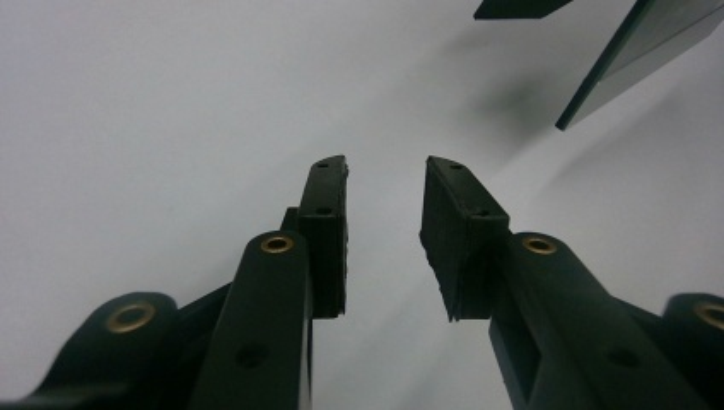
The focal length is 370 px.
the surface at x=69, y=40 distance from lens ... 8.5 in
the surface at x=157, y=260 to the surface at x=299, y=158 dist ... 3.2 in
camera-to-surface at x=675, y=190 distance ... 8.6 in
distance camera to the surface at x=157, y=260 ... 6.2 in
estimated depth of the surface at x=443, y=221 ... 3.6 in
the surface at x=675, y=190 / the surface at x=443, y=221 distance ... 8.2 in
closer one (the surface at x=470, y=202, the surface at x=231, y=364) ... The surface at x=231, y=364
